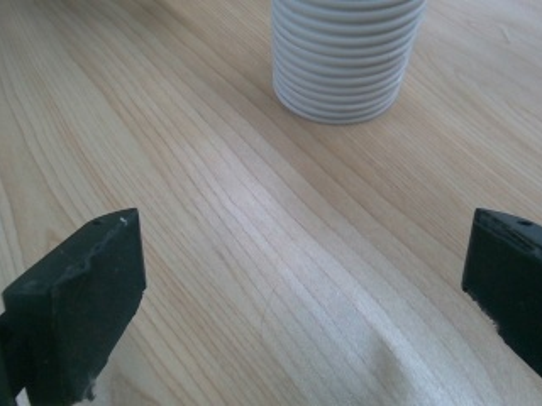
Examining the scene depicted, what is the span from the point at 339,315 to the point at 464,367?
0.046 metres

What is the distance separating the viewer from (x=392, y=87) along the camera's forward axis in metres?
0.188

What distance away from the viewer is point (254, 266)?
0.153 m

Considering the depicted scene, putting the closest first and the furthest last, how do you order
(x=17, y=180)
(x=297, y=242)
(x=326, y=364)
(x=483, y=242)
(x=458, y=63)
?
1. (x=483, y=242)
2. (x=326, y=364)
3. (x=297, y=242)
4. (x=17, y=180)
5. (x=458, y=63)

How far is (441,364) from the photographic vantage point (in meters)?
0.130

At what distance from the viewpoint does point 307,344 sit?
0.135m

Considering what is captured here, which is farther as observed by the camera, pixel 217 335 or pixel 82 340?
pixel 217 335

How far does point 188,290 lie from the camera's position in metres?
0.148

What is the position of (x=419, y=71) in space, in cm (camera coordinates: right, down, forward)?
(8.9, -7.9, 22.0)

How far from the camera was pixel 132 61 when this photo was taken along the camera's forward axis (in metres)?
0.234

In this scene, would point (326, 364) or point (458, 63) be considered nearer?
point (326, 364)

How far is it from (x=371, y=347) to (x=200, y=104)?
153mm

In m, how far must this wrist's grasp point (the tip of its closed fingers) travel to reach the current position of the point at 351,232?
0.055

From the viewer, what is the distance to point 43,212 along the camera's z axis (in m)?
0.171

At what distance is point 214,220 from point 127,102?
0.099m

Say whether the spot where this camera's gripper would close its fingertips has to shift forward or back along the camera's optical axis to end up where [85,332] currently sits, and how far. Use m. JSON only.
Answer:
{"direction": "back", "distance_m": 0.045}

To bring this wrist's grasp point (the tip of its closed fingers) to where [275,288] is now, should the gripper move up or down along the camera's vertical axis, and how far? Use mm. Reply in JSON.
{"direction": "down", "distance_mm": 28}

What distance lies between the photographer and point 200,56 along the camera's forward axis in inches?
9.24

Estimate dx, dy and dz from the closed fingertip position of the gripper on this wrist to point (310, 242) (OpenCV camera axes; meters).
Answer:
(0.008, 0.011, 0.046)

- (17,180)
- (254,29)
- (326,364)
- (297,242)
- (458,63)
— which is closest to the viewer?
(326,364)

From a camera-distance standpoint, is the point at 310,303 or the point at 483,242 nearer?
the point at 483,242

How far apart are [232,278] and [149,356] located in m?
0.042

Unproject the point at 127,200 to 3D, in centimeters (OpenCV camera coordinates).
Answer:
(-6.8, -0.1, 17.3)

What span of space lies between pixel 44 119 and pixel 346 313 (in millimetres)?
192

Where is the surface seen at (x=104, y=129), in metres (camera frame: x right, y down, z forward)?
(-0.091, -0.040, 0.200)

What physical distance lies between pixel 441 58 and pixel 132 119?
18.9 cm

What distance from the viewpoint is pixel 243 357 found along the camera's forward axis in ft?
0.437
